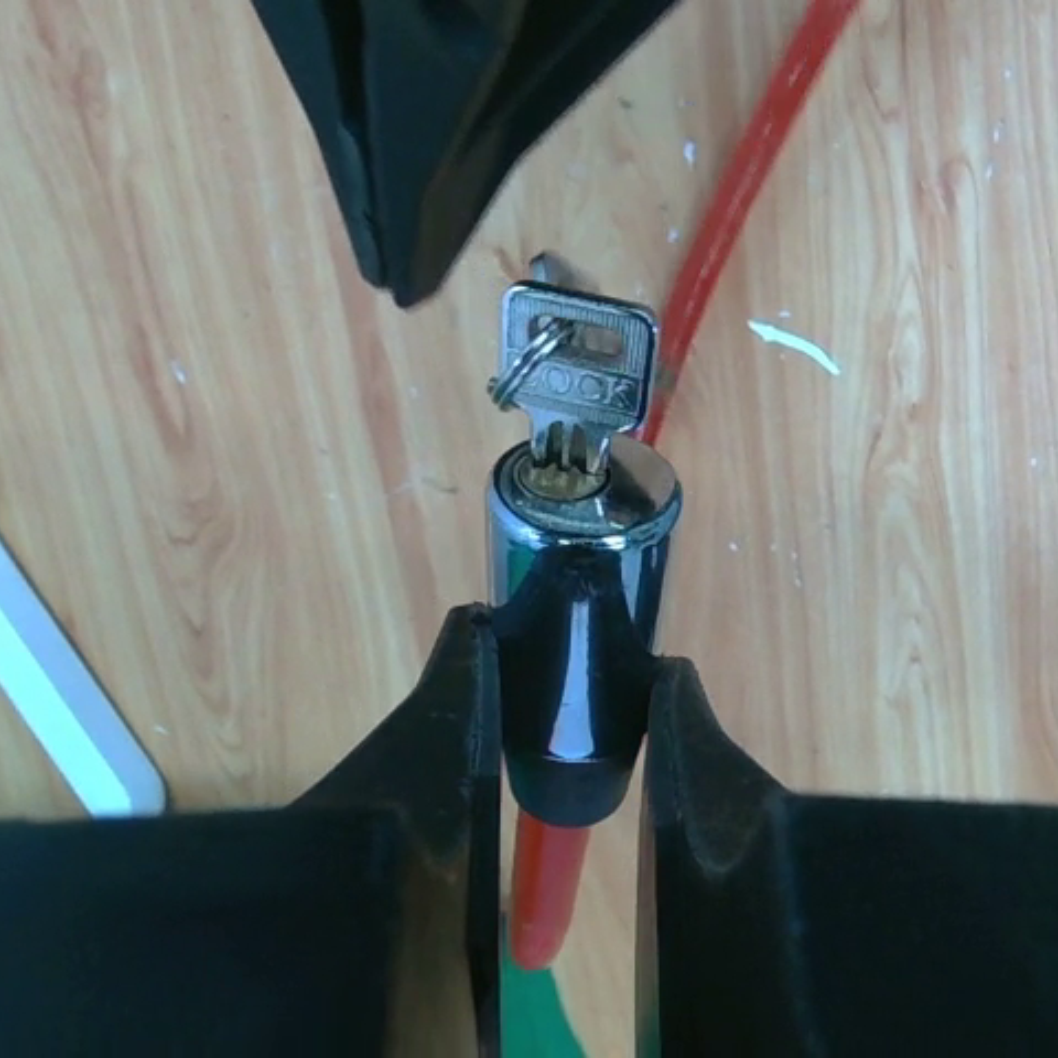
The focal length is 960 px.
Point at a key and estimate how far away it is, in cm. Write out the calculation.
Location: (574, 336)
Opposite edges: (558, 466), (585, 294)
Apparent size = √((585 - 558)² + (466 - 294)²) = 174 px
Actual size ≈ 2.1 cm
Depth = focal length × actual size / apparent size = 960 × 2.1 / 174 = 11.6 cm
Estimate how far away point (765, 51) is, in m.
0.296
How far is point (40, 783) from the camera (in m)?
0.460
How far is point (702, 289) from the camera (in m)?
0.319
